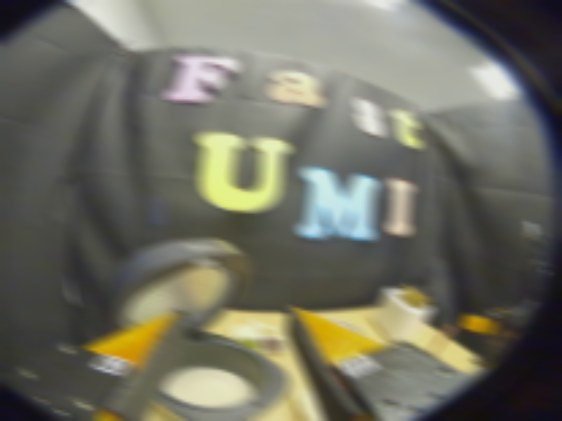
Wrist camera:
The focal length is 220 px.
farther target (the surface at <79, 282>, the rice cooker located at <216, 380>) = The surface at <79, 282>.
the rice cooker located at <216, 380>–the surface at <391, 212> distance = 43.2 inches.
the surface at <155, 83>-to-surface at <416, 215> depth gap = 15.3 inches.
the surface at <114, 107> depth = 25.0 inches.
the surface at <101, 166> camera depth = 25.2 inches.
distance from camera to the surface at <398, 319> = 24.8 inches.
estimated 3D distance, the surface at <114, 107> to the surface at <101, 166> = 13.0 inches.
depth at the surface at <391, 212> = 40.7 inches.
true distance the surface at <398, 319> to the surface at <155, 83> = 60.3 inches.
